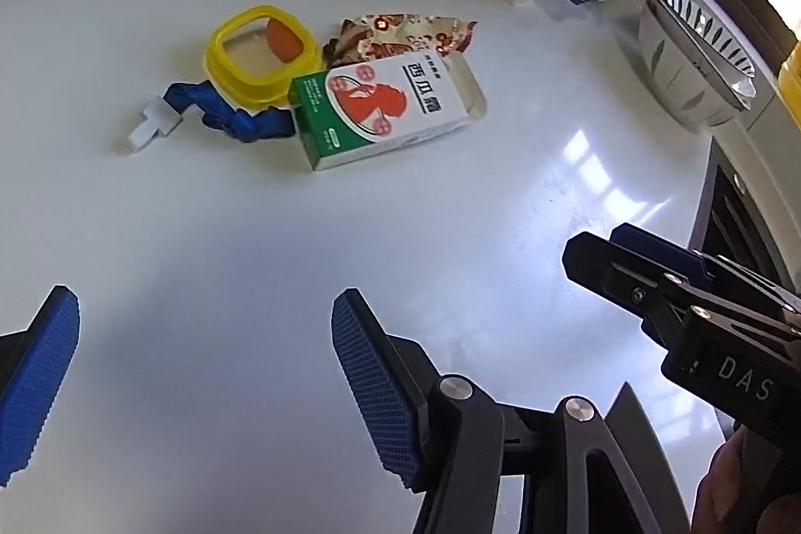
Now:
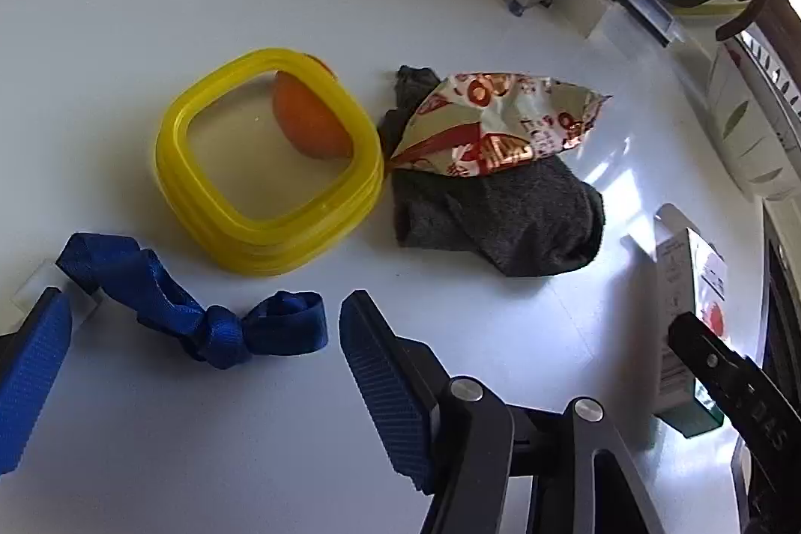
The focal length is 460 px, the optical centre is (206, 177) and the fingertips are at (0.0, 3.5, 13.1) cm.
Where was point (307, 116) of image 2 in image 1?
[282, 37]
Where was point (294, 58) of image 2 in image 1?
[275, 8]
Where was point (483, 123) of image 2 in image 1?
[382, 38]
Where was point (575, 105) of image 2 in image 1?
[448, 28]
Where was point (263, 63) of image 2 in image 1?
[261, 12]
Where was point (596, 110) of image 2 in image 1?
[468, 32]
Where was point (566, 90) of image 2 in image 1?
[443, 21]
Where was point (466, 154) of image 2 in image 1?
[368, 51]
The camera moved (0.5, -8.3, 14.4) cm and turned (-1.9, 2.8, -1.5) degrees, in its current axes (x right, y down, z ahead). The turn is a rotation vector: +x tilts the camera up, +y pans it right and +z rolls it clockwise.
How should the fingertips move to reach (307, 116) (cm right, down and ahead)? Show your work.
Match in image 1: (282, 37)
Lens distortion: too large to triangulate
Depth by eye ≈ 16.2 cm
Right of the camera ≈ 3.7 cm
Down from the camera ≈ -2.2 cm
Offset = (right, down, depth) - fingertips = (3.7, -2.2, 16.2) - (0.0, 3.5, 13.1) = (3.7, -5.7, 3.1) cm
Would closing now pinch that exact spot? no
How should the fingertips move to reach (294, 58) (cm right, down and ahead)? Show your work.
Match in image 1: (275, 8)
Lens distortion: too large to triangulate
Depth by eye ≈ 14.9 cm
Right of the camera ≈ 3.0 cm
Down from the camera ≈ -4.0 cm
Offset = (right, down, depth) - fingertips = (3.0, -4.0, 14.9) - (0.0, 3.5, 13.1) = (3.0, -7.5, 1.8) cm
Would closing now pinch that exact spot? no
